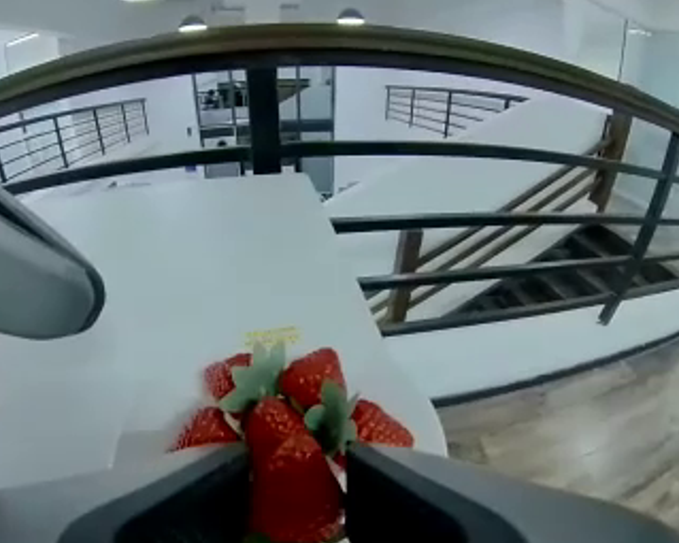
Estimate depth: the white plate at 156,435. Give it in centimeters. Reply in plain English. Along the camera's viewing axis, the white plate at 156,435 is 13.6 centimeters out.
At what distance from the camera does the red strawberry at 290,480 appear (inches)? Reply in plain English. The distance between the lens and the red strawberry at 290,480 is 3.2 inches.
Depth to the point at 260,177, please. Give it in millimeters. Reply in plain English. Relative to the camera, the point at 260,177 sits at a depth of 521 millimeters.
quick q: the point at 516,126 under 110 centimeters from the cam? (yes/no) no
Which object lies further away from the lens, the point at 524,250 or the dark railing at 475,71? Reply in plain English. Comparing the point at 524,250 with the dark railing at 475,71, the object at greater depth is the point at 524,250.
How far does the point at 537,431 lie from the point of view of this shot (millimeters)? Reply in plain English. Along the camera's viewing axis, the point at 537,431 is 958 millimeters out.
